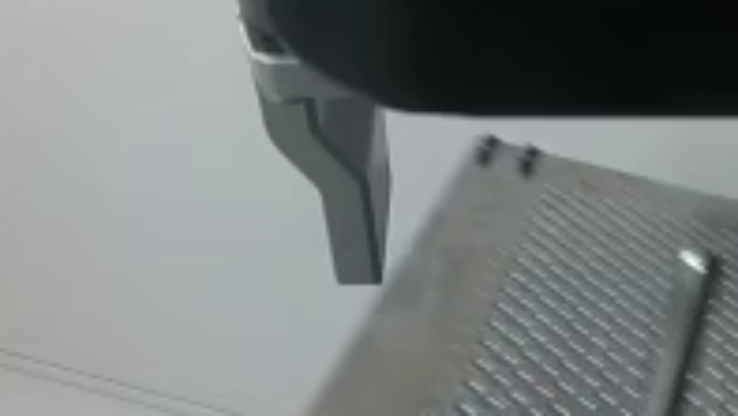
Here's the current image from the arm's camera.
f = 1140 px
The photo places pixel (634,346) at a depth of 1.9 feet.
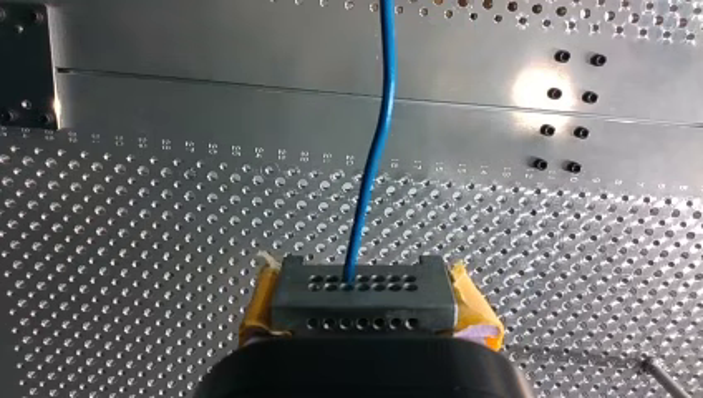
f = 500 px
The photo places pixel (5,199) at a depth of 1.5 feet.
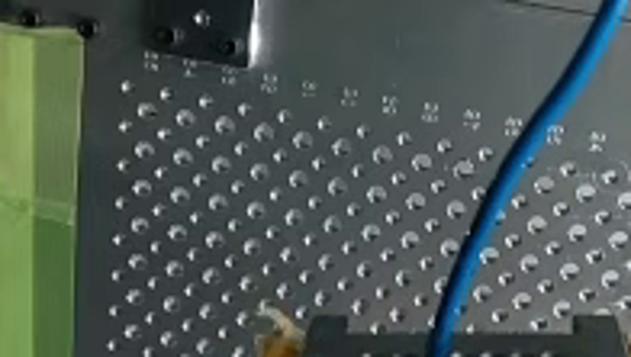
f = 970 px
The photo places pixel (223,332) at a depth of 1.7 feet.
